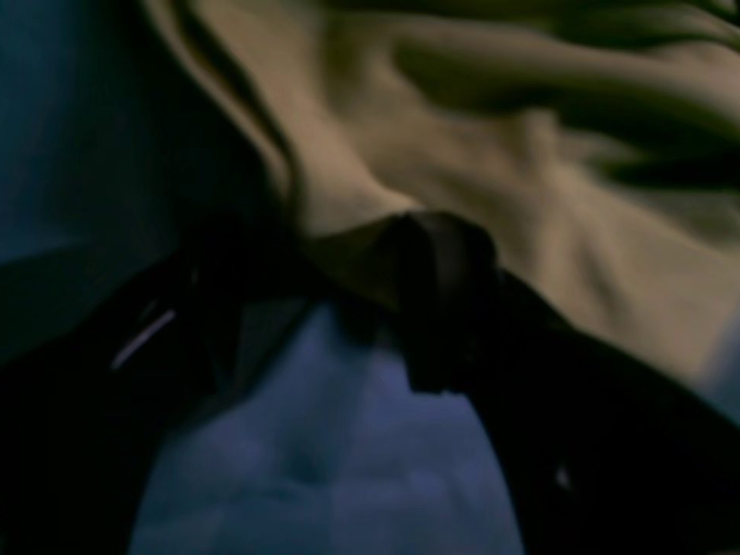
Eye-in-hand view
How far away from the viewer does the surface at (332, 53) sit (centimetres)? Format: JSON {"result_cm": 12.2}
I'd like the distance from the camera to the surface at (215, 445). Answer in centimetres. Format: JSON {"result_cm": 10.9}
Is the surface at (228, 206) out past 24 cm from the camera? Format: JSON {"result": false}
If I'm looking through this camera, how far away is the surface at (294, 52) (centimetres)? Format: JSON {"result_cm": 11.5}
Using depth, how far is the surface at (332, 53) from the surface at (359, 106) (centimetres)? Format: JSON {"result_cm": 1.7}
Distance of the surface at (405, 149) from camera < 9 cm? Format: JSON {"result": false}
